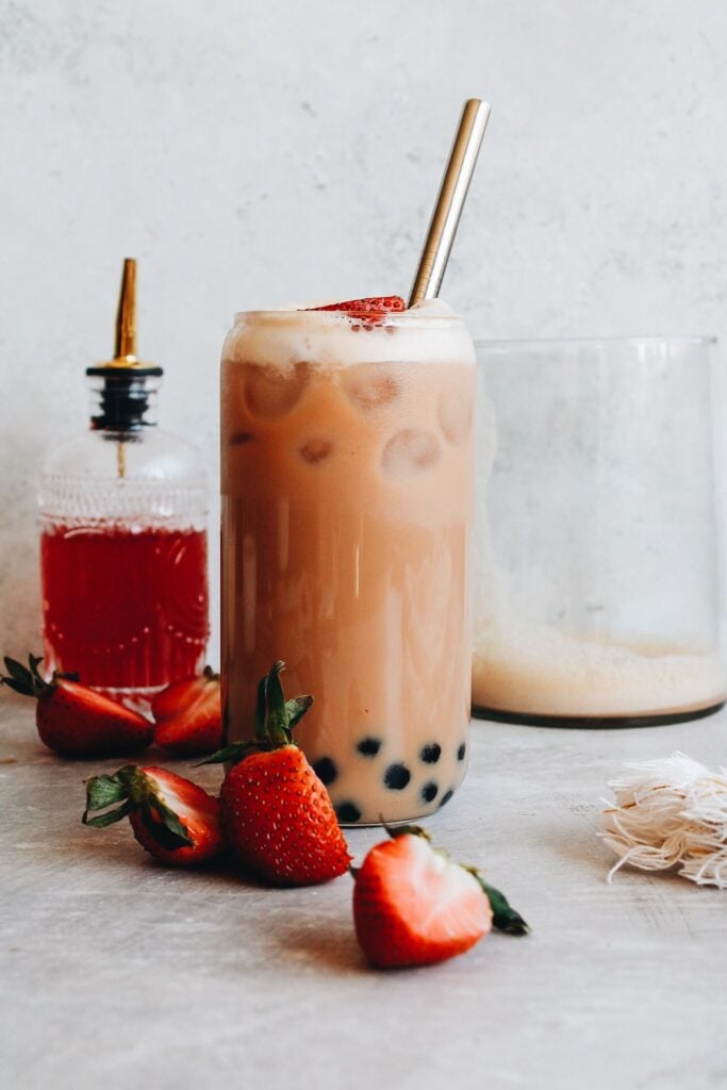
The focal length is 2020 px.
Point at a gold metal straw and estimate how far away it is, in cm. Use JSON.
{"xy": [450, 200], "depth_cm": 54.0}
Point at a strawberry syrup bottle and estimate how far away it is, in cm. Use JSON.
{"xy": [125, 537], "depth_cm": 65.3}
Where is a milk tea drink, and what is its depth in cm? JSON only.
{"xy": [352, 545], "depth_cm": 51.7}
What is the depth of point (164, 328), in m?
0.701
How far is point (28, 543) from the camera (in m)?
0.708
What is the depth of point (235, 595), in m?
0.539
